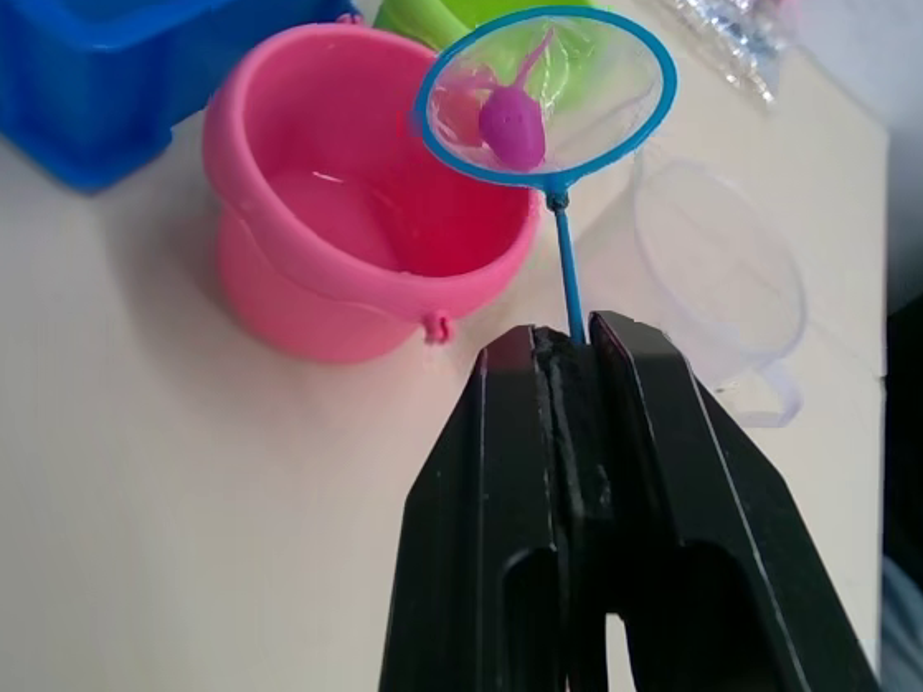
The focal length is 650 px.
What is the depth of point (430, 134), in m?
0.195
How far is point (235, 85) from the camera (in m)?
0.201
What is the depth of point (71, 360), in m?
0.223
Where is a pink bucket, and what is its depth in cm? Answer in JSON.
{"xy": [398, 241], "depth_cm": 28.6}
